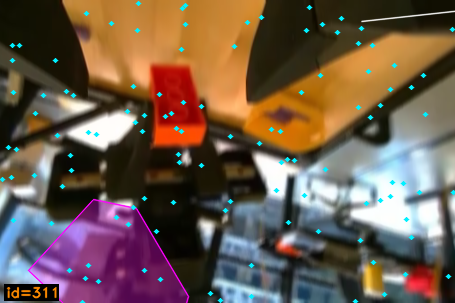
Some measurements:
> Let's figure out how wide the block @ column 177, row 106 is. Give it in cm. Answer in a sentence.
I'd estimate 3.3 cm.
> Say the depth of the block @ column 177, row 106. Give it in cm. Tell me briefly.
20.5 cm from the camera.
